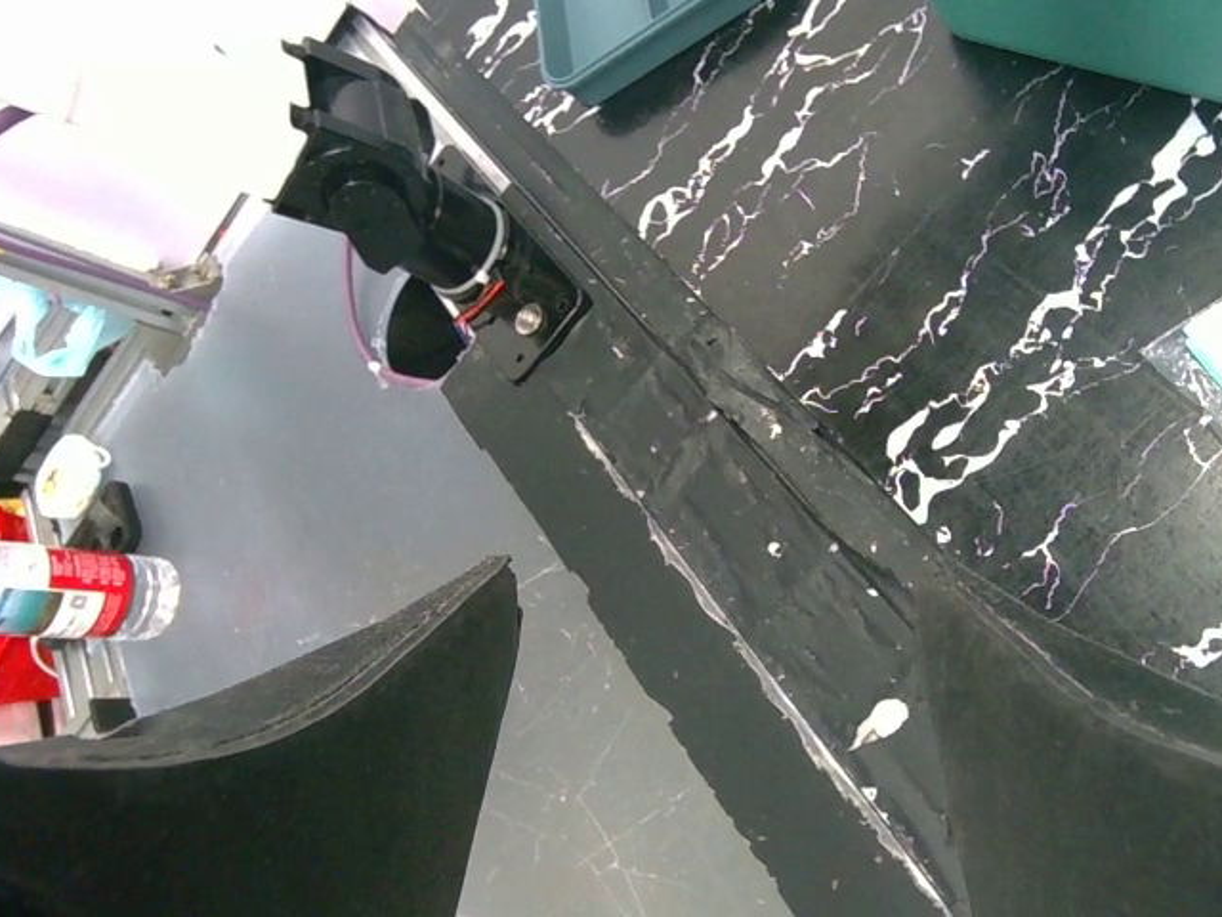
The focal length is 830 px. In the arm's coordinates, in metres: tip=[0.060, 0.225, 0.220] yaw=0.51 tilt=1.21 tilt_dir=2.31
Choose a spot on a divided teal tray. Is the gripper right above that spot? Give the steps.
Divided teal tray: at (619, 46)
Where the gripper would land: (994, 637)
Error right in the picture ≈ -0.168 m
Error up in the picture ≈ 0.333 m
Picture right, in the arm's axes = (cos(yaw), sin(yaw)) = (cos(0.51), sin(0.51)) = (0.873, 0.488)
Picture up, in the arm's axes = (-sin(yaw), cos(yaw)) = (-0.488, 0.873)
Move = error right × picture right + error up × picture up = -0.168 × (0.873, 0.488) + 0.333 × (-0.488, 0.873) = (-0.309, 0.209) m
New position = tip + move = (0.060, 0.225) + (-0.309, 0.209) = (-0.249, 0.434) m
Length of the move = √((-0.309)² + 0.209²) = 0.373 m
Lined up (within 0.02 m)? 0.373 ≥ 0.02, so no
